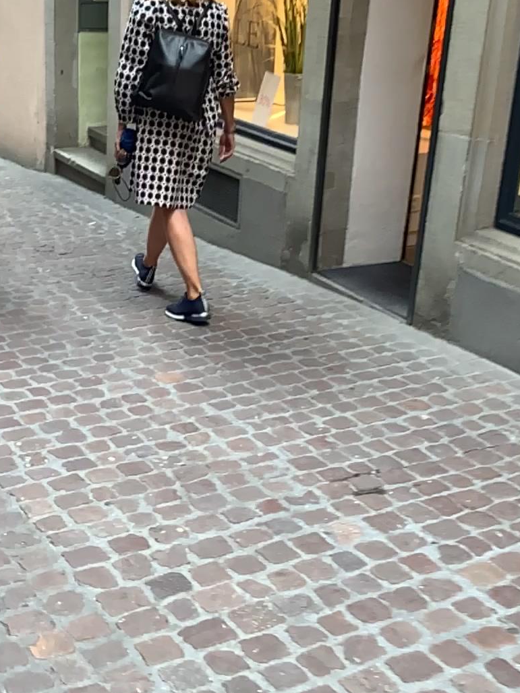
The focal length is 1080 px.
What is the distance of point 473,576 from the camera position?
2729mm

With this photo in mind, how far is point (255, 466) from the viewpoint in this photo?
3.30 m

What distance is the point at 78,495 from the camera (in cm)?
307

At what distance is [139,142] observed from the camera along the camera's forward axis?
4416 mm

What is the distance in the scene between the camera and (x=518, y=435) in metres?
3.56

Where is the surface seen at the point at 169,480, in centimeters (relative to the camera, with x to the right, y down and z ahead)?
(-27, 39, 319)

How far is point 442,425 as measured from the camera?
143 inches

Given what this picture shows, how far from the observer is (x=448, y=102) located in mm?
4207

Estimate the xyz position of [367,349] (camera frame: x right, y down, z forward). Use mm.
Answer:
(423, 11, 4316)

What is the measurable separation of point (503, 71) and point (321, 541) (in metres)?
2.09

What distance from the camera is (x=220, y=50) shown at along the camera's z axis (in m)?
4.35

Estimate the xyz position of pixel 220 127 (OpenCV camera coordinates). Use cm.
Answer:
(-17, -93, 454)

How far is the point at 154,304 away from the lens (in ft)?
15.7
